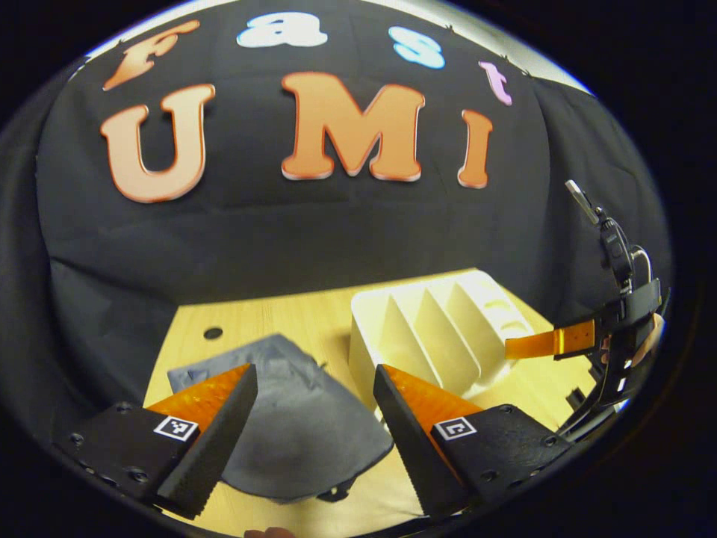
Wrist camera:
1. How much larger is the depth of the grey schoolbag near column 298, row 426 than that of the spot at pixel column 432, row 388?
190 mm
2. Distance of the tabletop near column 313, row 317 from the lens?
647 mm
3. need distance the grey schoolbag near column 298, row 426 to the tabletop near column 313, row 317
372 mm
4. So how far away from us is the spot at pixel column 334, row 166 in this picture?
556 mm
5. Depth-wise, how much farther is the spot at pixel column 420, row 197 than the spot at pixel column 455, row 303?
197 mm
